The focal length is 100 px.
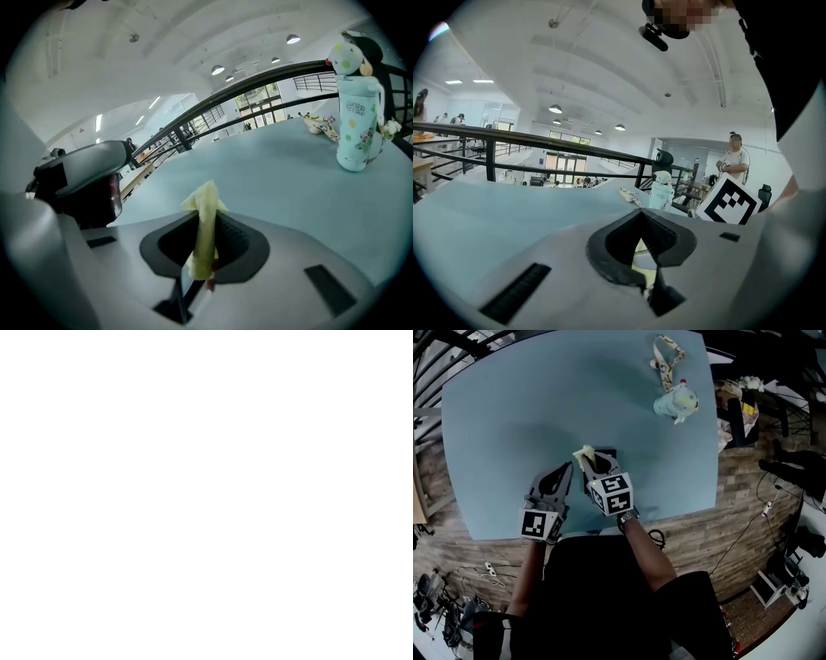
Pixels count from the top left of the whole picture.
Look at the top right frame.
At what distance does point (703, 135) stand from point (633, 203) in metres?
4.11

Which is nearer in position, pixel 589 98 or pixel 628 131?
pixel 589 98

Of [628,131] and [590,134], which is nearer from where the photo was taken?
[628,131]

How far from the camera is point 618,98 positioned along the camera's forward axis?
408.4 centimetres

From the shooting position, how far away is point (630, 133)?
18.736 ft

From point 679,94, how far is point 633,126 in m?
3.03

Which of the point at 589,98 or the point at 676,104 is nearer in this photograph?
the point at 676,104

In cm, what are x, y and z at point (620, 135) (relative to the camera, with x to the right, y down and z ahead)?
(19.6, -176.6, 626.8)

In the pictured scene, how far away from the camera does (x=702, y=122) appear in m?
2.84

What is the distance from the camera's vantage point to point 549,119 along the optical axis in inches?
210.65

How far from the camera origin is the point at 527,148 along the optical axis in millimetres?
4820

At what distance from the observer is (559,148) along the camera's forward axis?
2.060 ft

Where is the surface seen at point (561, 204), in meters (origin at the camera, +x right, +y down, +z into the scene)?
(-0.232, 0.180, 0.351)

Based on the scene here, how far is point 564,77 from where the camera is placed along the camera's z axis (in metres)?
2.87

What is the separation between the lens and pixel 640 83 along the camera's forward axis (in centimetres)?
298.1

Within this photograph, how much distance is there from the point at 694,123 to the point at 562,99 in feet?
21.00

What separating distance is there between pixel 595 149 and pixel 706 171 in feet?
17.00
